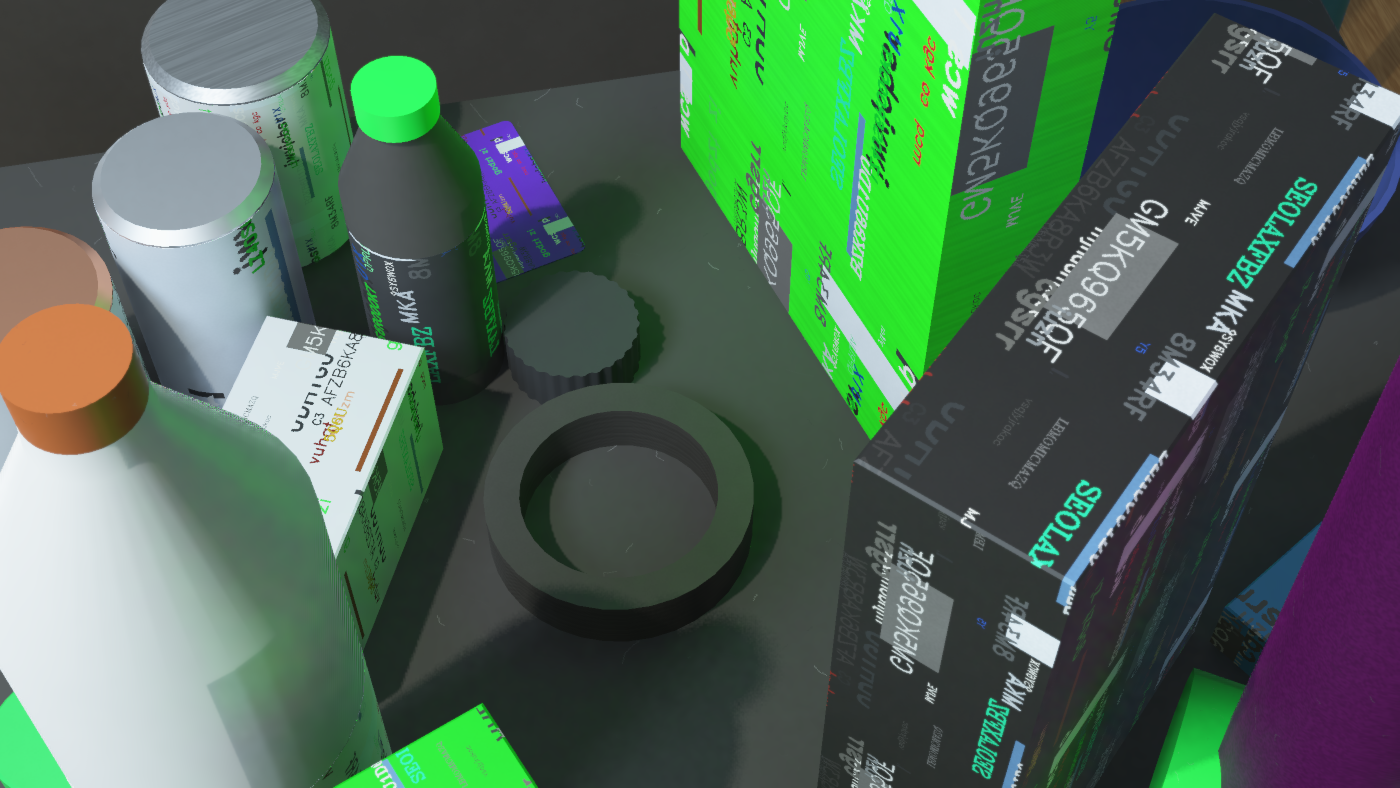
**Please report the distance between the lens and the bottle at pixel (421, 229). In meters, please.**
Approx. 0.717 metres

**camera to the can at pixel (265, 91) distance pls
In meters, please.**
Approx. 0.760 metres

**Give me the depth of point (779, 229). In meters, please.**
Approx. 0.804 metres

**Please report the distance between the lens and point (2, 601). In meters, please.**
Approx. 0.467 metres

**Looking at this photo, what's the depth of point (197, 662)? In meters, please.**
Approx. 0.467 metres

